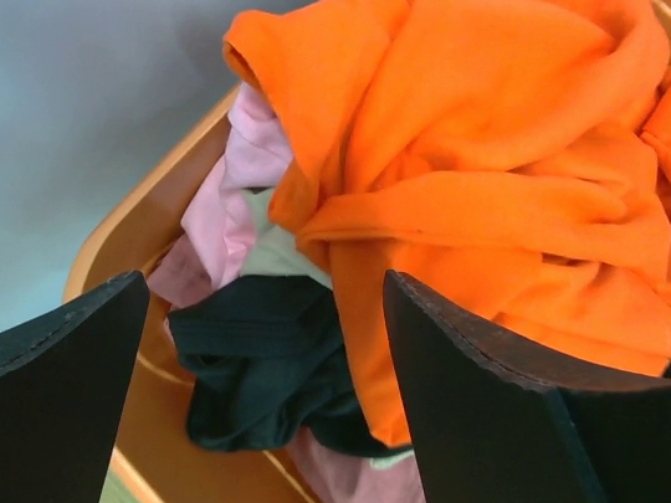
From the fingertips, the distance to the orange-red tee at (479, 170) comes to 7.7 centimeters.
